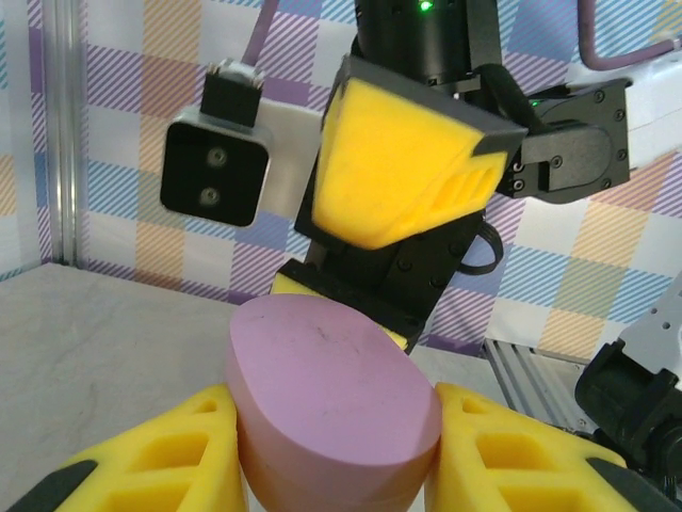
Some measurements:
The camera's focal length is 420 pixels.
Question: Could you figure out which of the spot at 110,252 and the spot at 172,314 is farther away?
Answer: the spot at 110,252

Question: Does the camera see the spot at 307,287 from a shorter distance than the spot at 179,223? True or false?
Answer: true

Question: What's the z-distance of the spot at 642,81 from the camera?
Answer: about 0.220 m

